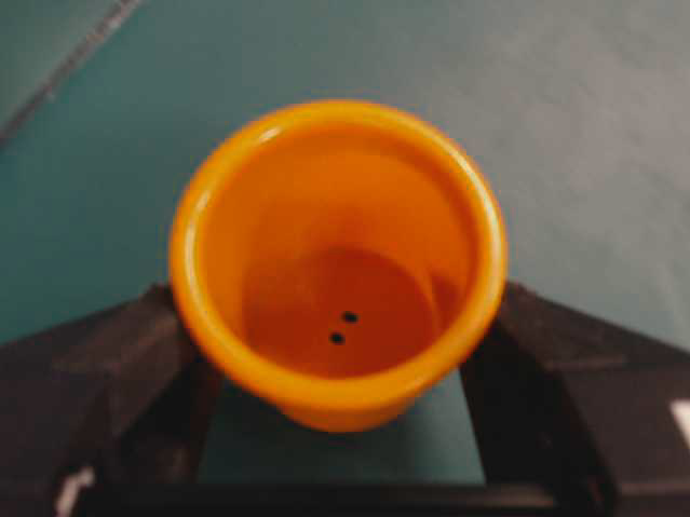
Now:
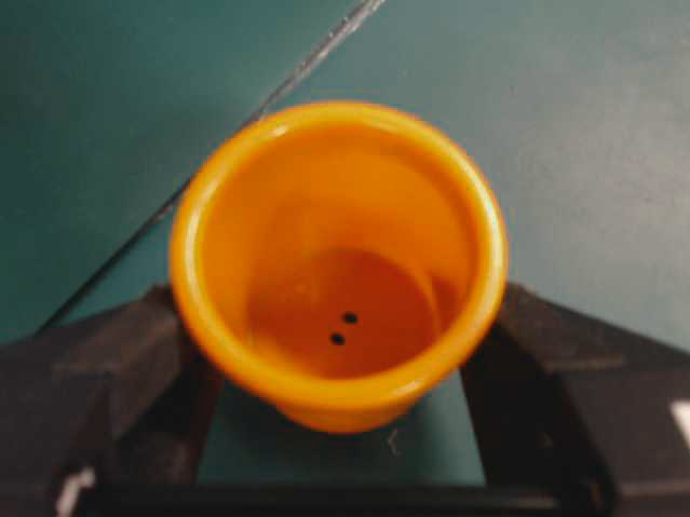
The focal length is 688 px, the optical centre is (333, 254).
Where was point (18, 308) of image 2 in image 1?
out of view
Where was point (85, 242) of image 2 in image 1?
out of view
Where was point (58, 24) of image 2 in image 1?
out of view
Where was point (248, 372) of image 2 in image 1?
moved
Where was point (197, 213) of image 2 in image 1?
moved
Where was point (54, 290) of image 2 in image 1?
out of view
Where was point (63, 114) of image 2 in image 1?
out of view
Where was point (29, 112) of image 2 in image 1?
out of view
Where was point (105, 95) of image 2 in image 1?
out of view
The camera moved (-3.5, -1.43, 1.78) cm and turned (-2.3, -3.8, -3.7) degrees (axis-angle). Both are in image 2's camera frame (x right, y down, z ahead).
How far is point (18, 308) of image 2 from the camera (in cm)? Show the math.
Match in image 1: out of view, so can't triangulate
Estimated depth: about 15.6 cm
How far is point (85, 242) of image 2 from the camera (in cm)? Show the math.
Match in image 1: out of view, so can't triangulate
Estimated depth: about 16.3 cm
